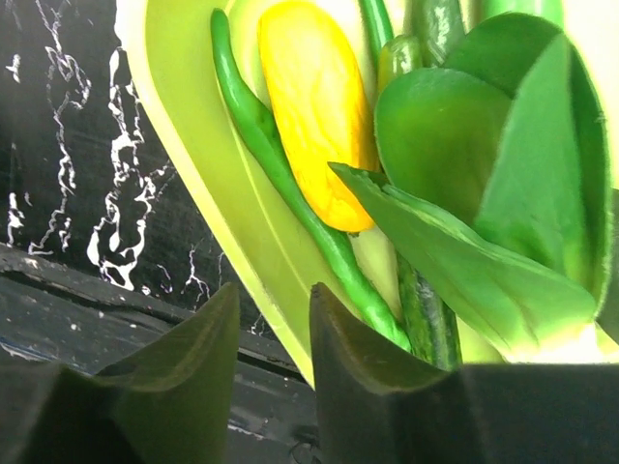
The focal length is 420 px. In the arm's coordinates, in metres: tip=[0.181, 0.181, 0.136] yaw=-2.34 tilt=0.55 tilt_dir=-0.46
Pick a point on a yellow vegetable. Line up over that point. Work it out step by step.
Yellow vegetable: pixel (318, 99)
Spot straight below the gripper: (303, 211)
Offset right in the picture ≈ 0.008 m
Offset up in the picture ≈ 0.062 m
Picture right, in the arm's axes = (cos(yaw), sin(yaw)) = (cos(-2.34), sin(-2.34)) = (-0.696, -0.718)
Picture up, in the arm's axes = (-sin(yaw), cos(yaw)) = (0.718, -0.696)
Move = offset right · picture right + offset up · picture up = 0.008 · (-0.696, -0.718) + 0.062 · (0.718, -0.696) = (0.039, -0.049) m
Goal = tip + move = (0.181, 0.181) + (0.039, -0.049) = (0.220, 0.132) m
Distance to move = √(0.039² + (-0.049)²) = 0.063 m
Lined up before moving (within 0.02 m)? 0.063 ≥ 0.02, so no
